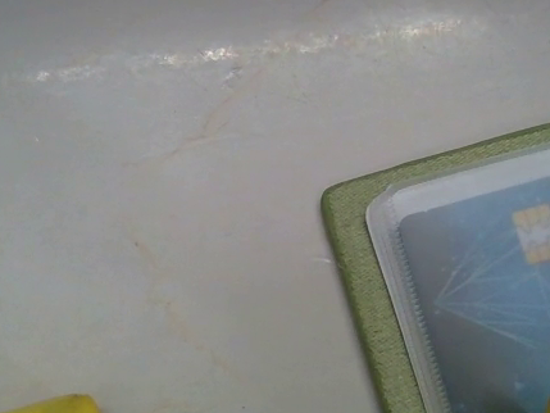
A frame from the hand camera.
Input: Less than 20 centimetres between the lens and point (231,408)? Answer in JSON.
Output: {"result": true}
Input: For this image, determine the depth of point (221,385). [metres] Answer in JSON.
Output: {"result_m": 0.097}
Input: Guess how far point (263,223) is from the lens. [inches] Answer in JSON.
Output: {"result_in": 4.1}
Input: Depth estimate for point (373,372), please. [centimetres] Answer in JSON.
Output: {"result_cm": 9.8}
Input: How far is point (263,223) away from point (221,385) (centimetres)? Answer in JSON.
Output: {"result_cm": 3.3}
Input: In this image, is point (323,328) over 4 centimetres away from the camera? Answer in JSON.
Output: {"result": true}
